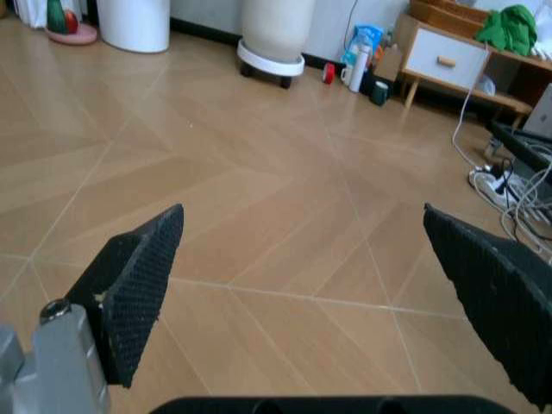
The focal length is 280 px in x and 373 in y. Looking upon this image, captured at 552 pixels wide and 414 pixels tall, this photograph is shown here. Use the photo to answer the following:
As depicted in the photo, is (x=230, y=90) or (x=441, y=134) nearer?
(x=230, y=90)

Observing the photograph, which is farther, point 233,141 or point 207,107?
point 207,107

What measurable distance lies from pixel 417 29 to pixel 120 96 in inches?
62.67

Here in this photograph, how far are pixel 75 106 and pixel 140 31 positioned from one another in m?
0.576

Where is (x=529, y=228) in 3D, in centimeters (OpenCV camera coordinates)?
(100.1, 5.8, 108.6)

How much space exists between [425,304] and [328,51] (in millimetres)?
1558

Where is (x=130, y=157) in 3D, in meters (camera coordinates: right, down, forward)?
(-0.441, -0.119, 0.849)

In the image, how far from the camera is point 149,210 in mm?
716

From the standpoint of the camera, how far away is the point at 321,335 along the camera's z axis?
0.597 m

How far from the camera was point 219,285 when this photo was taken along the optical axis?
0.620m

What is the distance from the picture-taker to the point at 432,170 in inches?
49.82

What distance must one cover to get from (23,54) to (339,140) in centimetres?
134.9

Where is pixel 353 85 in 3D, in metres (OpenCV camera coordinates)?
(0.501, -0.591, 1.777)

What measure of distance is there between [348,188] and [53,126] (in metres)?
0.978

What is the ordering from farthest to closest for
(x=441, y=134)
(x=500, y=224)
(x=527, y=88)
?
(x=527, y=88) → (x=441, y=134) → (x=500, y=224)

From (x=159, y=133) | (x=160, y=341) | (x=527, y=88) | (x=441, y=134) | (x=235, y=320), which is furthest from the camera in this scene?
(x=527, y=88)

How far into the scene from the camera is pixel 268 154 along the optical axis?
1.037m

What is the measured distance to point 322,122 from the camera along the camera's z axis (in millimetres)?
1343

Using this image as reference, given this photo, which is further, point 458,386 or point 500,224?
point 500,224

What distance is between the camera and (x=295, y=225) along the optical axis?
80.8cm

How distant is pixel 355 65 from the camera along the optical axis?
1737 millimetres

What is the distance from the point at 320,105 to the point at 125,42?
3.349ft

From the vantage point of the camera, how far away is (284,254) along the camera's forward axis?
0.727 m
